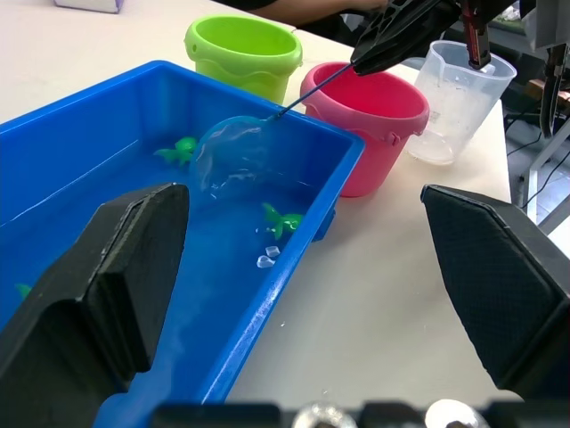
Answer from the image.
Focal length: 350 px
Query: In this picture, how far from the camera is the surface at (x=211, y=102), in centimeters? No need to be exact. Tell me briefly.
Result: The camera is 29cm from the surface at (x=211, y=102).
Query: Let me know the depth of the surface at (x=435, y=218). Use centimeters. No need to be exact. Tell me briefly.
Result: Close to 9cm.
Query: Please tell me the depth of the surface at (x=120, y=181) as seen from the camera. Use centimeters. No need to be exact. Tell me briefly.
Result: It's roughly 28cm from the lens.
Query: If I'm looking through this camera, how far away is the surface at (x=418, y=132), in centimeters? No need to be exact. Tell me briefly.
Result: About 29cm from the camera.
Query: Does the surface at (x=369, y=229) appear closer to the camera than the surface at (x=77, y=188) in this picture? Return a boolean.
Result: false
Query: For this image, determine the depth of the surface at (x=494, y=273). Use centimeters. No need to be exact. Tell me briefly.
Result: Its depth is about 7cm.
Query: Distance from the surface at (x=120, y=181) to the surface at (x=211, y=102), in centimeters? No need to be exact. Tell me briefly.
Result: About 10cm apart.
